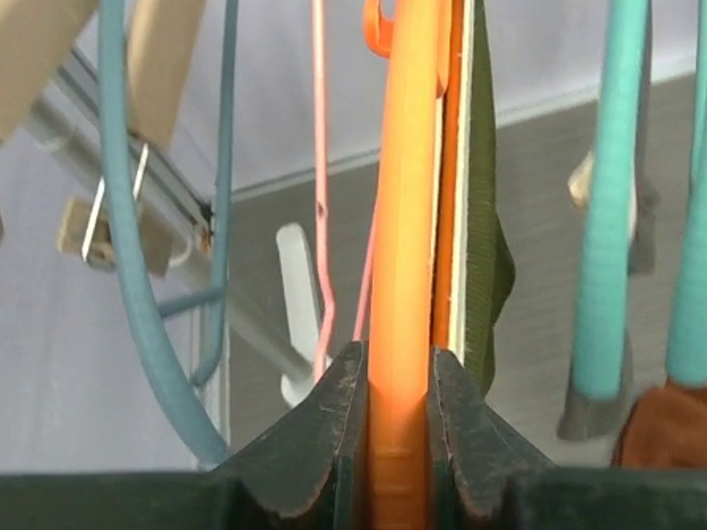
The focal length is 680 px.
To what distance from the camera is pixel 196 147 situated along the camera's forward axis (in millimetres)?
797

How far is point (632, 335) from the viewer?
1.944 feet

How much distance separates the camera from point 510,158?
2.418ft

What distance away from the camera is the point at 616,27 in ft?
0.611

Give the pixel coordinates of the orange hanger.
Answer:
(406, 134)

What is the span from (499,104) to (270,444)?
735mm

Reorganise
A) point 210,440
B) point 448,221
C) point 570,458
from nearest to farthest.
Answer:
point 448,221 → point 210,440 → point 570,458

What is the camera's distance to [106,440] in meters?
0.595

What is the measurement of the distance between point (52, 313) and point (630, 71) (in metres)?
0.512

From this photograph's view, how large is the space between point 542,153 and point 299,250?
0.282 metres

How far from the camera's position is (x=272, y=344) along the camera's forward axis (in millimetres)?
567

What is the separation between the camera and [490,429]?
9.3 centimetres

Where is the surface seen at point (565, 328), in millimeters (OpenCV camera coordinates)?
(196, 59, 615)

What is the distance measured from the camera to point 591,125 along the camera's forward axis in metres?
0.726

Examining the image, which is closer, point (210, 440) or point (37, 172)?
point (210, 440)

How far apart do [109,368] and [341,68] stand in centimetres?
37.9

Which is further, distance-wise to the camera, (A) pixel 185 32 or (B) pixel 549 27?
(B) pixel 549 27

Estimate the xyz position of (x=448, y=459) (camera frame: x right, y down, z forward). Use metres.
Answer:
(0.012, 0.024, 0.082)
